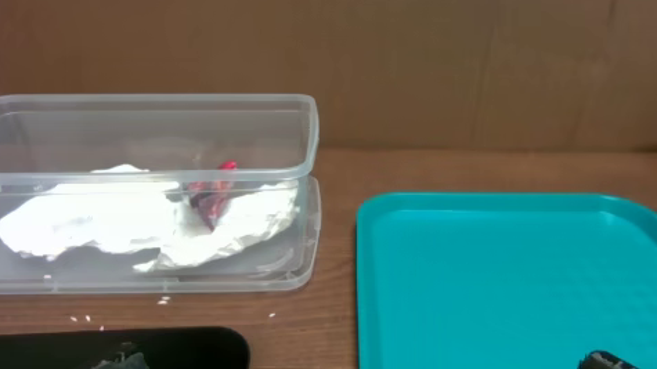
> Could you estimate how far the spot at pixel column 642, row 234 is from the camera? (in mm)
417 millimeters.
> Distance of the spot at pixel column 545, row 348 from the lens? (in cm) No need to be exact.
30 centimeters.
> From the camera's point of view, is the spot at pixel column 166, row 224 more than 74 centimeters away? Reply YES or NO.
NO.
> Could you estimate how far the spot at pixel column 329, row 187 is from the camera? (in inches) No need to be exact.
21 inches.
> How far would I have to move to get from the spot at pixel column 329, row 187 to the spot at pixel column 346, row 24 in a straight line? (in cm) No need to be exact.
20 centimeters.
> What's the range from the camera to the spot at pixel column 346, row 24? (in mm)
553 millimeters.
